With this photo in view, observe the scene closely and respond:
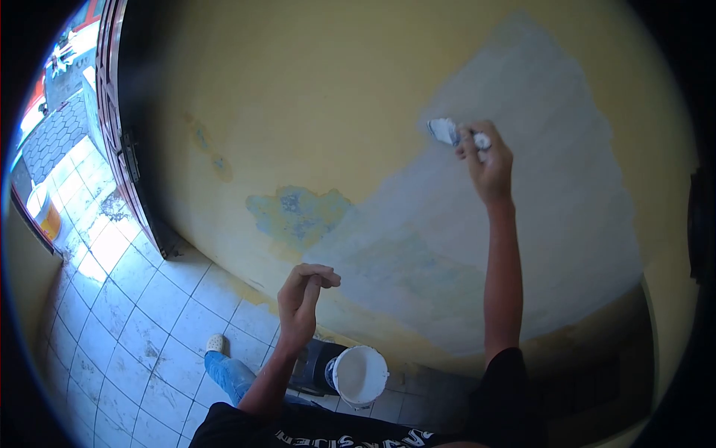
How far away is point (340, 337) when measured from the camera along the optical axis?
4.952ft

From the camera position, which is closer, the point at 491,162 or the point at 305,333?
the point at 491,162

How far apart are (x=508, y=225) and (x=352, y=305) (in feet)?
3.195

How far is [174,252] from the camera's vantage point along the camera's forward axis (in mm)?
1174

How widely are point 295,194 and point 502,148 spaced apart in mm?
572

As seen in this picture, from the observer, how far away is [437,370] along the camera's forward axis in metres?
1.809

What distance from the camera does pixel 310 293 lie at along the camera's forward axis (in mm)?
325

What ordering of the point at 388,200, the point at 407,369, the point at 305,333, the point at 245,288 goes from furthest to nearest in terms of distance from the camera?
the point at 407,369
the point at 245,288
the point at 388,200
the point at 305,333

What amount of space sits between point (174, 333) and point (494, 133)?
1645 mm

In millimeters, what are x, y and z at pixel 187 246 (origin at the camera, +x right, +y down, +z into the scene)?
(-1184, 146, 1273)

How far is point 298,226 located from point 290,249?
0.170 meters

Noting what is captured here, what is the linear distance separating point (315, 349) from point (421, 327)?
597 millimetres

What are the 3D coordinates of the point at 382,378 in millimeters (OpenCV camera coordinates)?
(124, 731, 911)

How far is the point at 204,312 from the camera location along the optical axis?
1.130m

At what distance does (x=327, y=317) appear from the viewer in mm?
1363

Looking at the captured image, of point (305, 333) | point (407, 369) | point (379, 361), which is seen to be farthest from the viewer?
point (407, 369)

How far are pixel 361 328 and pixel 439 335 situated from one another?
1.588 ft

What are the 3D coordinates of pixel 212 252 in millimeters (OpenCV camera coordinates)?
(-898, 169, 1213)

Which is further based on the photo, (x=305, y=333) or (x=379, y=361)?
(x=379, y=361)

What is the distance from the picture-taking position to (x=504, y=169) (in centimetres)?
27.0

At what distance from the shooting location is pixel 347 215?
687 mm

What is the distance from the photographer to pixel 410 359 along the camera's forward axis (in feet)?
5.305
